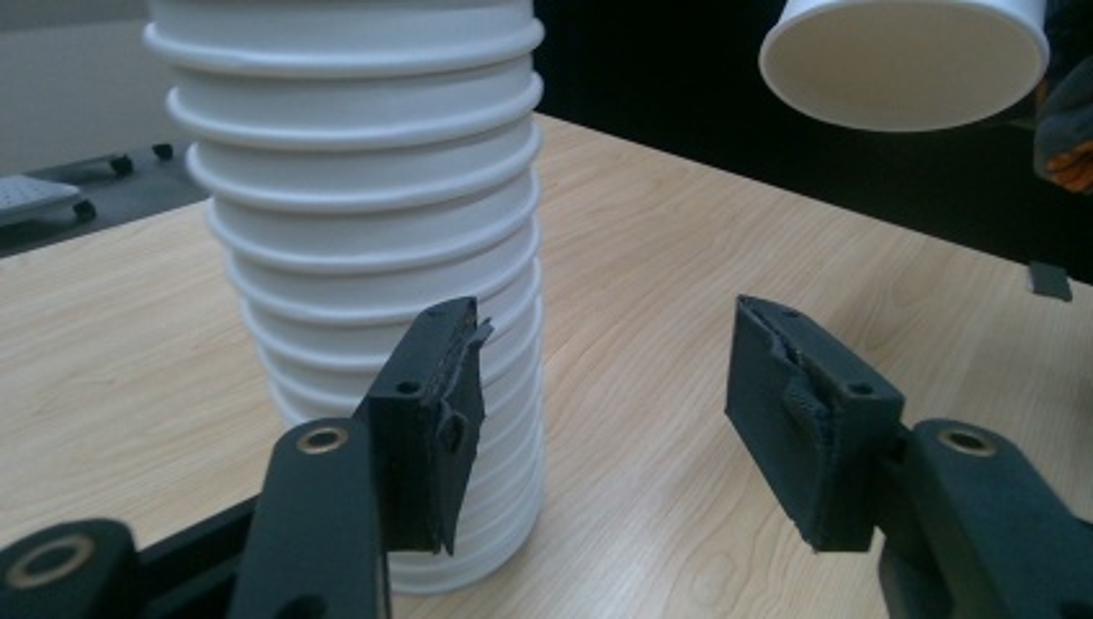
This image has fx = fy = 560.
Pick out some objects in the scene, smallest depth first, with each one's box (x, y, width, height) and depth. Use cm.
1. white paper cup: [144, 0, 400, 77], 10.2 cm
2. white paper cup: [168, 54, 373, 96], 11.0 cm
3. stack of white cups: [144, 0, 400, 593], 11.3 cm
4. white paper cup: [188, 116, 353, 95], 12.0 cm
5. white paper cup: [760, 0, 289, 132], 20.7 cm

